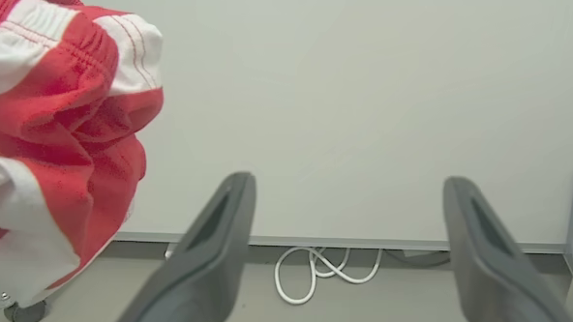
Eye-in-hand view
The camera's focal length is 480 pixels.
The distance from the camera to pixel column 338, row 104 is 29 inches.
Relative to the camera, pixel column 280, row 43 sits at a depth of 29 inches.
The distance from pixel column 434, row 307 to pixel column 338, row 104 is 15 inches.
